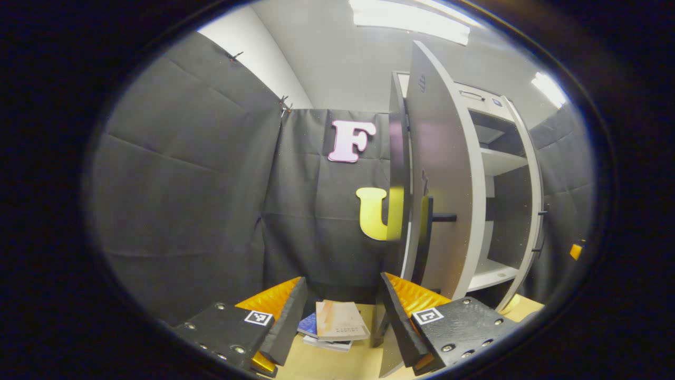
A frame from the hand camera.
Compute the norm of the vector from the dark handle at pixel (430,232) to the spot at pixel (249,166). 84.7 centimeters
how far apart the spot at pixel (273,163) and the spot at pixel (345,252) 69.1 centimeters
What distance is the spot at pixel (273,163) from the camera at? 92.3 centimeters
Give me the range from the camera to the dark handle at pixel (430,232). 14.7 centimeters
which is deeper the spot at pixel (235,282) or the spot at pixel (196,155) the spot at pixel (235,282)
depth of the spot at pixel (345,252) 81.6 centimeters
